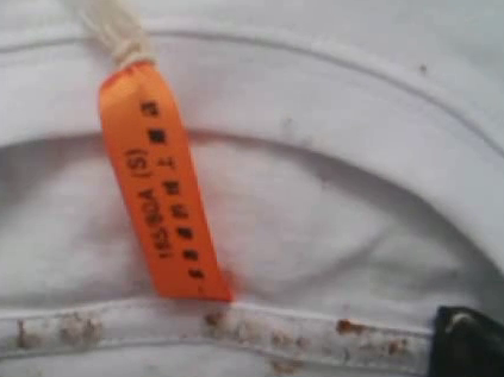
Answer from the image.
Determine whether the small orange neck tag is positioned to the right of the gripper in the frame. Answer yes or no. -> No.
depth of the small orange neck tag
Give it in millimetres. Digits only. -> 102
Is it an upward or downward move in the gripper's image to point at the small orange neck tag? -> up
